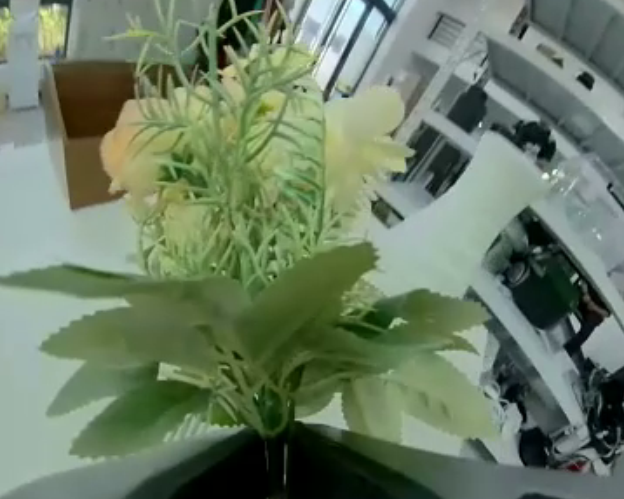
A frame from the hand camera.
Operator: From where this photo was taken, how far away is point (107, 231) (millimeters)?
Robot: 198 mm
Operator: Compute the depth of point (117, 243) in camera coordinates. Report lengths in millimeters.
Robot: 195 mm
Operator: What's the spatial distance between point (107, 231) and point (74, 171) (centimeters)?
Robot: 6.4 cm
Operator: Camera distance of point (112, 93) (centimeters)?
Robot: 24.5 cm
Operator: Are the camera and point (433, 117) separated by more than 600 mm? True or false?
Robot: true
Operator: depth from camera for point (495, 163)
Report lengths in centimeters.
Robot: 16.6 cm
